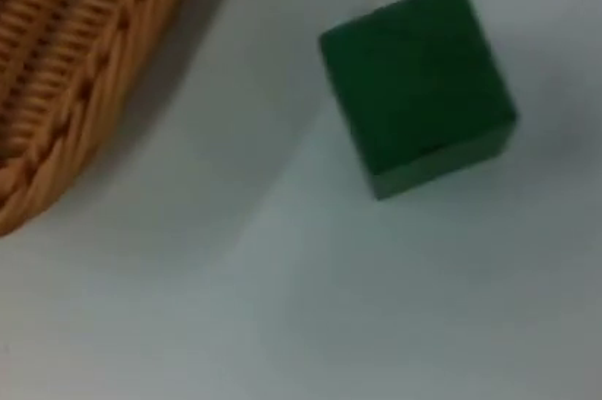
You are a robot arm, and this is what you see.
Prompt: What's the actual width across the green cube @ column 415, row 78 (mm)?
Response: around 48 mm

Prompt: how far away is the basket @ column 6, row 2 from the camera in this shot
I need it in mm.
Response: around 335 mm

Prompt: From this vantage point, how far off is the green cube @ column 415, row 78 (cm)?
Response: around 27.4 cm

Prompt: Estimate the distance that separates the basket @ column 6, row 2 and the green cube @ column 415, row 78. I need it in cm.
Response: around 16.2 cm

